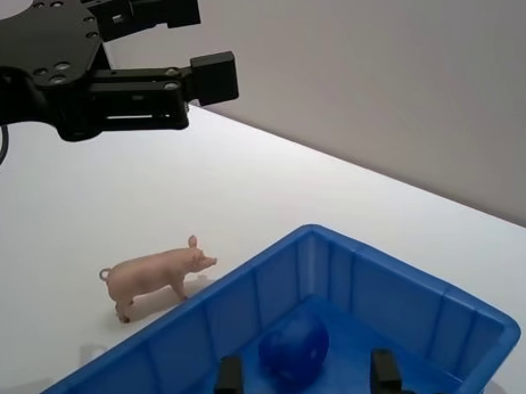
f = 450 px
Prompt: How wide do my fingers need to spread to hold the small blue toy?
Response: Somewhere near 49 millimetres.

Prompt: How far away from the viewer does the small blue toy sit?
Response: 309 millimetres or so.

